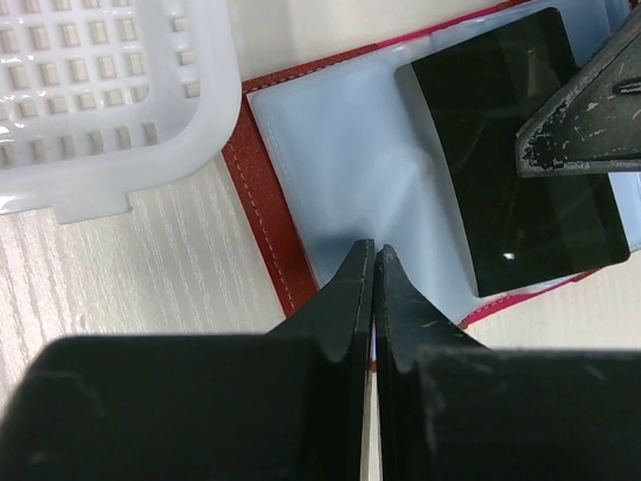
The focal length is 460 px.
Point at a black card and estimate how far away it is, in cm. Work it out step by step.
Location: (536, 231)
Edge pixels: (475, 39), (563, 275)
Size in the image = √((563 - 475)² + (275 - 39)²) = 252 px
Actual size ≈ 8.6 cm
Depth = focal length · actual size / size in the image = 460 · 8.6 / 252 = 15.7 cm
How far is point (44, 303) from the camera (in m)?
0.132
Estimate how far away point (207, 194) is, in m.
0.142
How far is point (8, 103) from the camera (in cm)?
12.4
